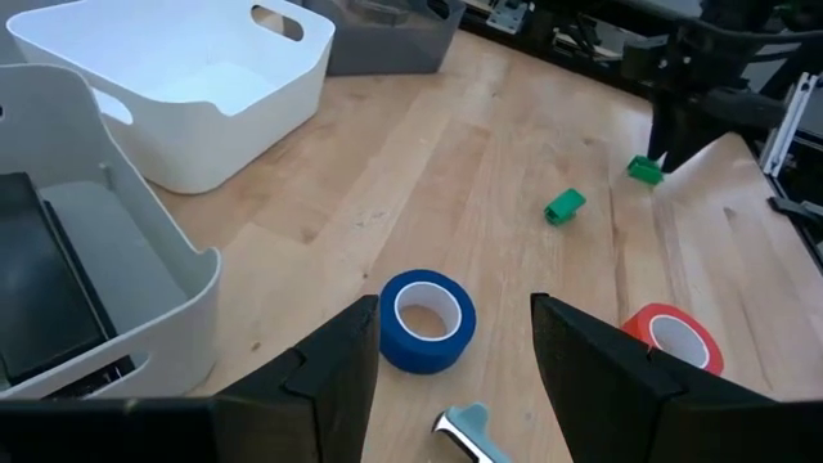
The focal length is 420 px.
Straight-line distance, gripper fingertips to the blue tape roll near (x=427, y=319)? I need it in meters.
Looks like 0.166 meters.

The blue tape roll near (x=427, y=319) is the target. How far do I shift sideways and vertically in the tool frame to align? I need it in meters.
Go 0.002 meters left and 0.089 meters down.

